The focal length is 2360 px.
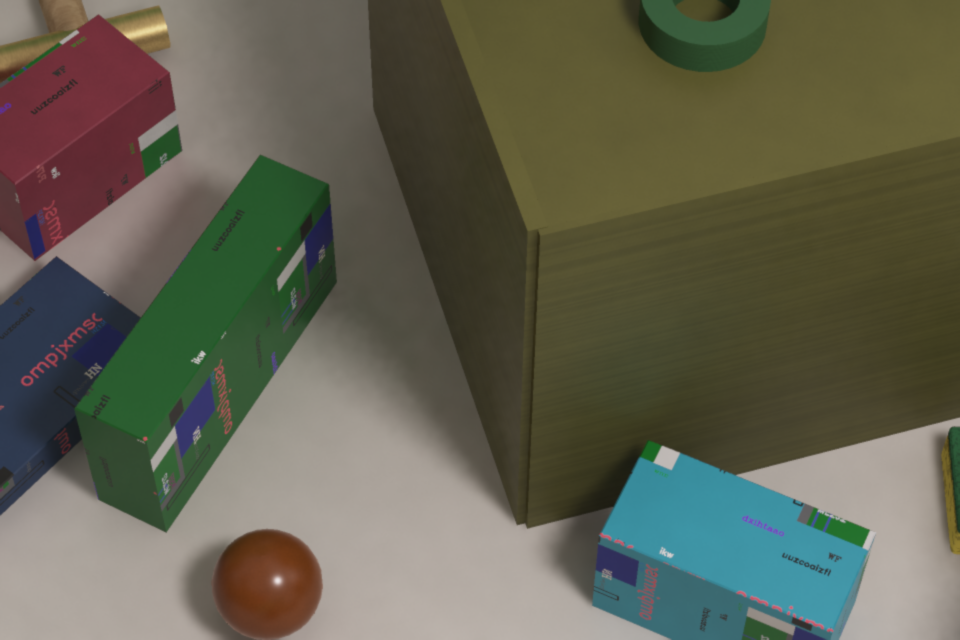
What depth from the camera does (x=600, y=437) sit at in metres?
1.20

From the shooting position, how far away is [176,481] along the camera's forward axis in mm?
1238

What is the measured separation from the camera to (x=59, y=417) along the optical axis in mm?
1267

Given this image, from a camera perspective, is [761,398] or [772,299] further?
[761,398]

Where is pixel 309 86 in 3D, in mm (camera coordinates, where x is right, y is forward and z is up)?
(-103, 1427, 141)

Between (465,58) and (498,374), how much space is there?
186 millimetres

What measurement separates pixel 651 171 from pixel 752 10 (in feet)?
0.31

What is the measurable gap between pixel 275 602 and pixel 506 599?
0.13 meters

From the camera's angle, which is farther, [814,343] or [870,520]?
[870,520]

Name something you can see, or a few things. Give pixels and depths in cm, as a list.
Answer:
- box [209, 343]: 121.0 cm

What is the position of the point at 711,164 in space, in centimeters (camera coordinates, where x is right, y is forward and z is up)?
(10.4, 105.9, 7.0)

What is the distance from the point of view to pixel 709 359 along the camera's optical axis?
3.831 feet

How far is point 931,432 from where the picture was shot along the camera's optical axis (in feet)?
4.24

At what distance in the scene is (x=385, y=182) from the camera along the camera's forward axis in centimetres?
138.7

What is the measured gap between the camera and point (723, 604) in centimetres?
116.6

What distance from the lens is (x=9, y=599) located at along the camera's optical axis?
123.3 cm

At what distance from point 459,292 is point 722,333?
17.2 cm

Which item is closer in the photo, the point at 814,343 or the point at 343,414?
the point at 814,343
